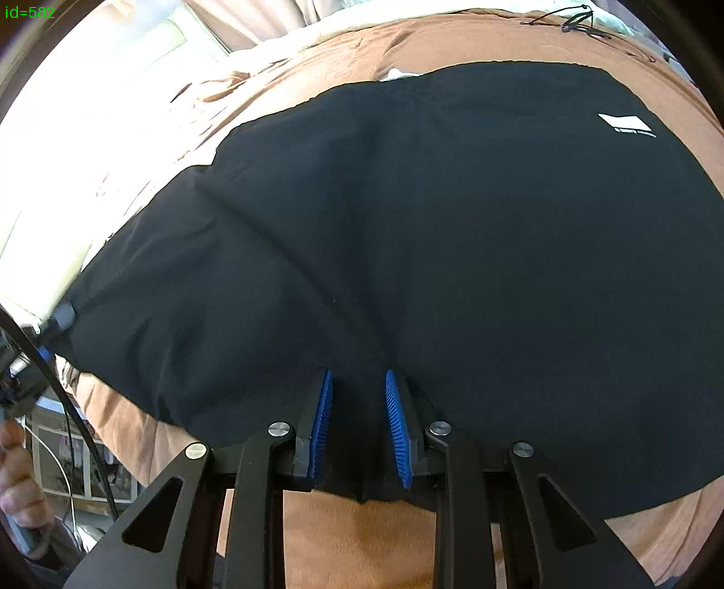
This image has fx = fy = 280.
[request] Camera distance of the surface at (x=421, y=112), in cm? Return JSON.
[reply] {"answer_cm": 18.1}
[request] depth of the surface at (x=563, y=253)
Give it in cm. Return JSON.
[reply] {"answer_cm": 11.8}
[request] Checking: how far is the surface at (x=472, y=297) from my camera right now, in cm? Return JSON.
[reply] {"answer_cm": 12.7}
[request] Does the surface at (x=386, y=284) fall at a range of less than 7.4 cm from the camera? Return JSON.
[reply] {"answer": false}
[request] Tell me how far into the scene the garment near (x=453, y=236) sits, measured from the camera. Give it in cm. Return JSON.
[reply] {"answer_cm": 13.9}
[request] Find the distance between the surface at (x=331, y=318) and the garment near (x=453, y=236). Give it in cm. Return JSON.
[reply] {"answer_cm": 7.6}
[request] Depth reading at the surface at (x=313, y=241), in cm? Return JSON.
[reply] {"answer_cm": 15.3}
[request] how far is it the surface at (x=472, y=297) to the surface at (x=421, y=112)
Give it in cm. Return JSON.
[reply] {"answer_cm": 15.8}
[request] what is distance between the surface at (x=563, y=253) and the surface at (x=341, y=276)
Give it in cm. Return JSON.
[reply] {"answer_cm": 12.1}
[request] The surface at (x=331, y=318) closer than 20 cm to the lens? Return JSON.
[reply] {"answer": true}
